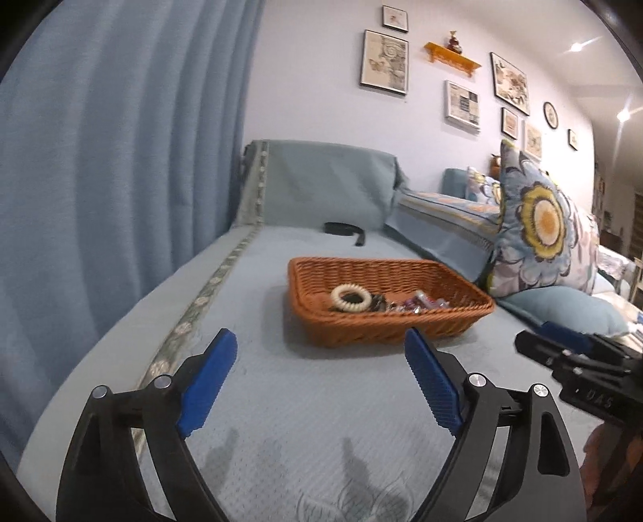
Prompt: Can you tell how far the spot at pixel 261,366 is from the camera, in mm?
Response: 252 millimetres.

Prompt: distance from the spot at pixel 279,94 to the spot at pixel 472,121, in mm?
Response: 1293 millimetres.

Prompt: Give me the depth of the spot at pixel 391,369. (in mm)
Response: 259 millimetres.

